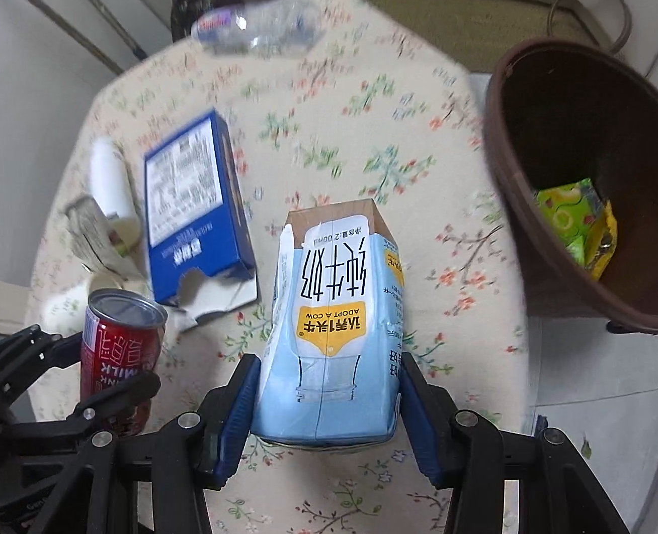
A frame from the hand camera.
What is the Euclidean distance between the surface at [581, 213] and the surface at [549, 184]? Use a full sentence.

The estimated distance from the surface at [549, 184] to the surface at [581, 213] is 3.7 in.

What is the Euclidean distance between the surface at [438, 273] and the surface at [548, 323]? Use a full sentence.

The estimated distance from the surface at [548, 323] to the surface at [438, 273] is 12.6 in.

What is the Euclidean distance between the surface at [508, 44] and the surface at [151, 296]? Use a full sentence.

The estimated distance from the surface at [151, 296] to the surface at [508, 44] is 31.6 in.

What's the distance to the surface at [460, 178] from the camera position? Use a full sentence.

In this image, the depth of the surface at [460, 178] is roughly 7.6 in.

For this image, determine the depth of the surface at [581, 213]. Use a full sentence.

From the viewpoint of this photo, the surface at [581, 213] is 11.4 in away.

How far is the surface at [151, 296] from where the picture was taken? Use a full sentence.

In camera coordinates, the surface at [151, 296] has a depth of 9.7 in.

What's the depth of the surface at [508, 44] in this frame? Use a full sentence.

The depth of the surface at [508, 44] is 18.6 in.

